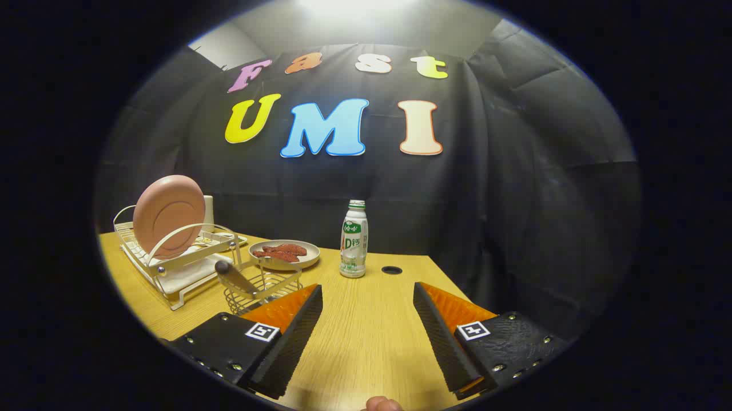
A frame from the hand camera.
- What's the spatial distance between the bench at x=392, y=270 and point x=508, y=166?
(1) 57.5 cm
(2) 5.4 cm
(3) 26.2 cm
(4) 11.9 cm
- (1) 57.5 cm
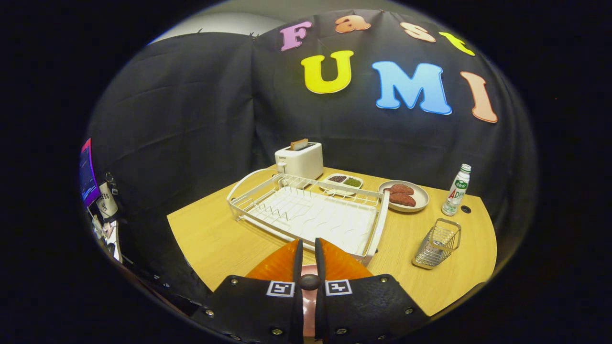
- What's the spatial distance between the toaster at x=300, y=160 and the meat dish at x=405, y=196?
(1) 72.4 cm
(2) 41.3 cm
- (2) 41.3 cm
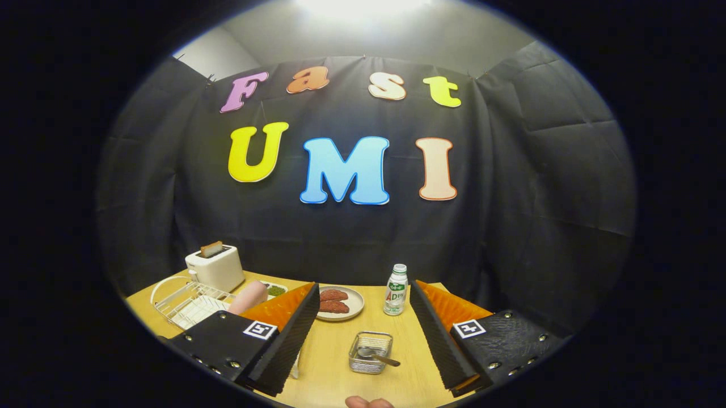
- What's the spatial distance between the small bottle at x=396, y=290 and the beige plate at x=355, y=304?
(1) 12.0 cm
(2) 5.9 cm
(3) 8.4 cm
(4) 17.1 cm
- (4) 17.1 cm
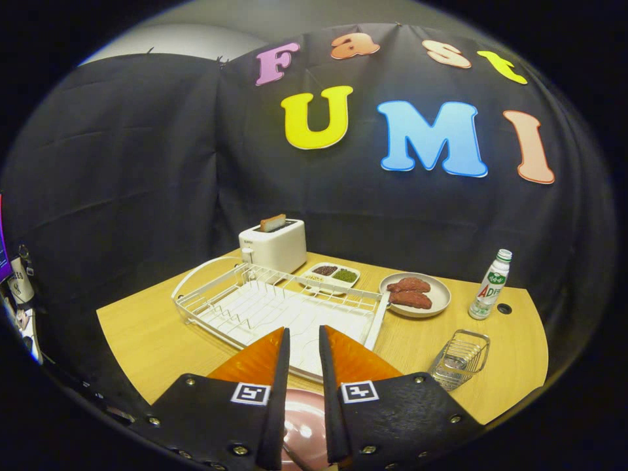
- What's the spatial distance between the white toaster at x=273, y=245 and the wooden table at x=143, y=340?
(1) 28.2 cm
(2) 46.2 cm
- (2) 46.2 cm
